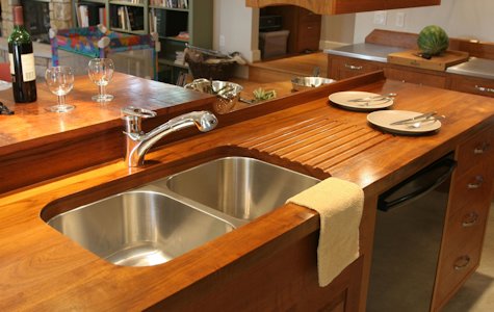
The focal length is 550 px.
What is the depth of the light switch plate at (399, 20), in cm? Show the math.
Edge pixels: (400, 12), (399, 27)
Real size: about 12.0 cm
Size in the image = sqrt((400 - 399)^2 + (27 - 12)^2) = 15 px
Distance from the camera = focal length * real size / size in the image = 550 * 12.0 / 15 = 440.0 cm
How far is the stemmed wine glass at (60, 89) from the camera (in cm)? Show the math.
Edge pixels: (59, 65), (59, 112)
Real size: about 14.5 cm
Size in the image = 112 - 65 = 47 px
Distance from the camera = focal length * real size / size in the image = 550 * 14.5 / 47 = 169.7 cm
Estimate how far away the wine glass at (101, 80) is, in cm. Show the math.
Edge pixels: (101, 58), (101, 102)
Real size: about 14.7 cm
Size in the image = 102 - 58 = 44 px
Distance from the camera = focal length * real size / size in the image = 550 * 14.7 / 44 = 183.8 cm
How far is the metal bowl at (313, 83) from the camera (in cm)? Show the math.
Edge pixels: (292, 87), (334, 80)
Real size: about 23.2 cm
Size in the image = sqrt((334 - 292)^2 + (87 - 80)^2) = 43 px
Distance from the camera = focal length * real size / size in the image = 550 * 23.2 / 43 = 296.7 cm
